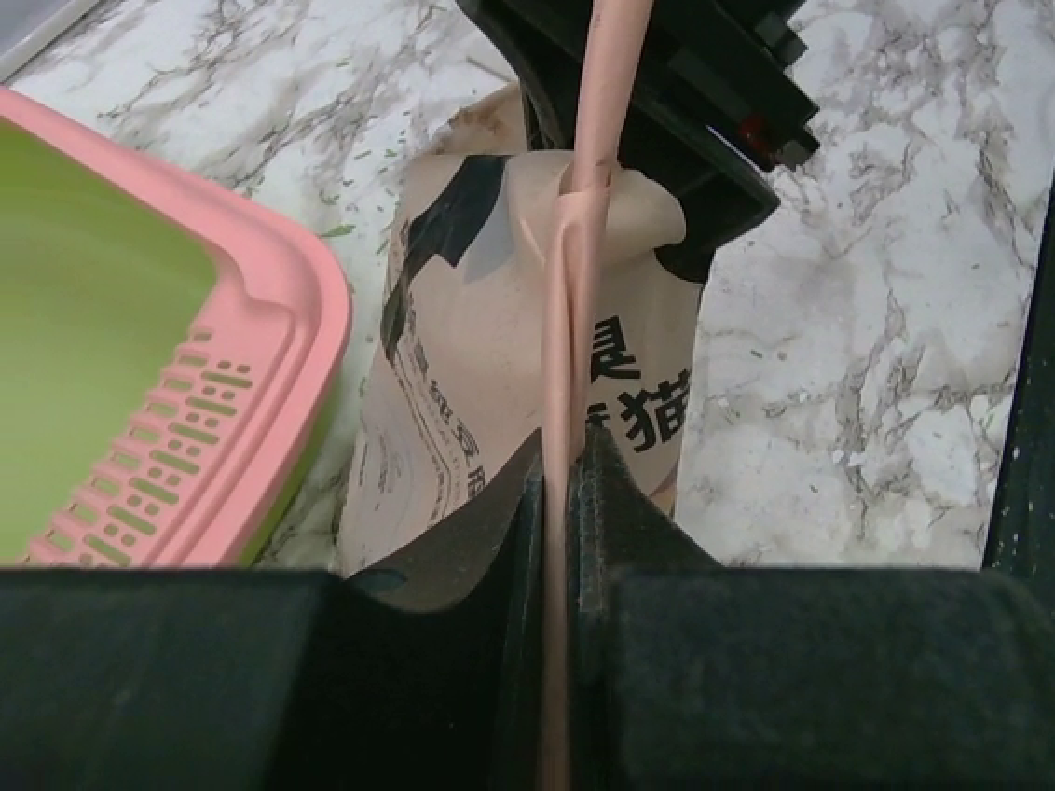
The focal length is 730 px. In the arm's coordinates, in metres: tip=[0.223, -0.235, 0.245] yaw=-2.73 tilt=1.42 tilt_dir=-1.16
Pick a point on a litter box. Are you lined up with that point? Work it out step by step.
Litter box: at (135, 465)
Spot straight below the gripper: (567, 443)
Gap right in the picture ≈ -0.180 m
Gap up in the picture ≈ 0.052 m, ignoring height (the point only appears below the landing spot because of the viewpoint)
Picture right, in the arm's axes = (cos(yaw), sin(yaw)) = (cos(-2.73), sin(-2.73)) = (-0.916, -0.400)
Picture up, in the arm's axes = (-sin(yaw), cos(yaw)) = (0.400, -0.916)
Move = gap right × picture right + gap up × picture up = -0.180 × (-0.916, -0.400) + 0.052 × (0.400, -0.916) = (0.186, 0.024) m
New position = tip + move = (0.223, -0.235) + (0.186, 0.024) = (0.409, -0.211) m
Distance to move = √(0.186² + 0.024²) = 0.188 m
Lined up (within 0.02 m)? 0.188 ≥ 0.02, so no
